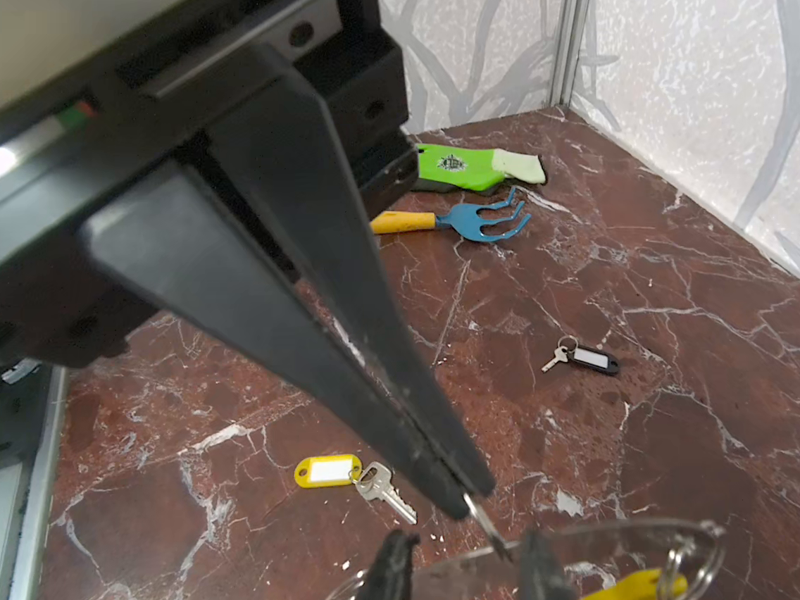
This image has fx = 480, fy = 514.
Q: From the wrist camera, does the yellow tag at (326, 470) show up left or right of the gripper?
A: Left.
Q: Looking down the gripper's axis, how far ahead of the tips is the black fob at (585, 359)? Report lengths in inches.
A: About 11.5 inches.
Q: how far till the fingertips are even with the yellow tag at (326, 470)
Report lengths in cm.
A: About 19.7 centimeters.
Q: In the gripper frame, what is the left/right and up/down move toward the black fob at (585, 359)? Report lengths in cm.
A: 11.9 centimeters to the right, 16.7 centimeters down.
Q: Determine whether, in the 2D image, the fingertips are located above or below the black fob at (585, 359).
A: Below.
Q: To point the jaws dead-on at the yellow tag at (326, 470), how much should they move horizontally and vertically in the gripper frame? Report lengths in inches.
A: 3.7 inches to the left, 7.5 inches down.
